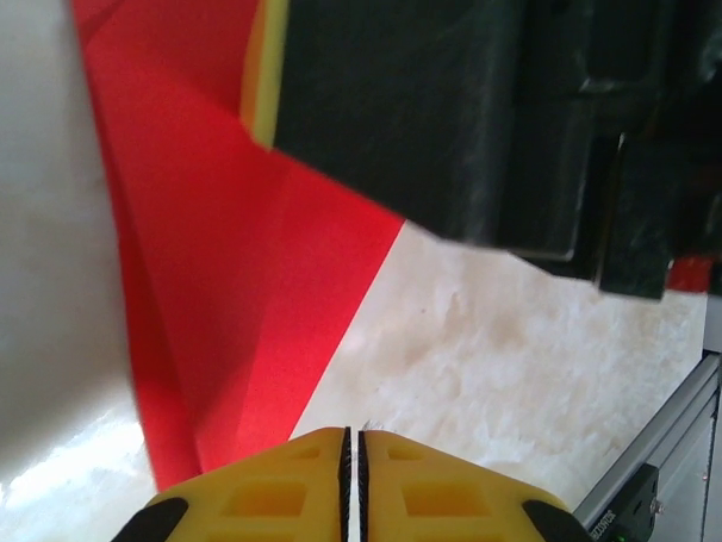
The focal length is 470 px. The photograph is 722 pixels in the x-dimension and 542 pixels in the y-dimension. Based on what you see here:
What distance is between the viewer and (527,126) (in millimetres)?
62

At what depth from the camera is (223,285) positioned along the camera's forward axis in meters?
0.12

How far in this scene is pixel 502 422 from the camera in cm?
22.4

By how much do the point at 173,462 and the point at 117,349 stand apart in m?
0.03

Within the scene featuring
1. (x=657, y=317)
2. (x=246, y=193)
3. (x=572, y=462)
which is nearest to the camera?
(x=246, y=193)

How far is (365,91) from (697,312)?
1.571 feet

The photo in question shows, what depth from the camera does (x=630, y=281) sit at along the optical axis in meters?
0.07

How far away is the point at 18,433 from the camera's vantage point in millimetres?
95

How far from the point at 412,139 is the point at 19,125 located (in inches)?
3.07

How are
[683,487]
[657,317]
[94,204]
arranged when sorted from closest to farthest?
[94,204], [657,317], [683,487]

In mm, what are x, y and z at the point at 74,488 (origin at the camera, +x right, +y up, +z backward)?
(-65, -50, -103)

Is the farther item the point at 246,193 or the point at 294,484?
the point at 246,193

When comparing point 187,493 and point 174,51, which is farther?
point 174,51

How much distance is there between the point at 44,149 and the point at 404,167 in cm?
7.5

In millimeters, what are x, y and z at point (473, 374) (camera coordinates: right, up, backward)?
(49, -45, -202)

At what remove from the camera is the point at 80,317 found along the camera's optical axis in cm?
10.0

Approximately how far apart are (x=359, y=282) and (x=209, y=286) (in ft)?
0.17

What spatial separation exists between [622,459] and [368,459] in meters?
0.36

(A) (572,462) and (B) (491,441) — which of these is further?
(A) (572,462)

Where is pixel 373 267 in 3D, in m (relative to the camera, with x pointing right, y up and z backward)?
(0.004, 0.001, -0.155)

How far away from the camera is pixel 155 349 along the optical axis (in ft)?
0.36

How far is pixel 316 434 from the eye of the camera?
0.09 meters

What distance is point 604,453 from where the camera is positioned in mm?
323
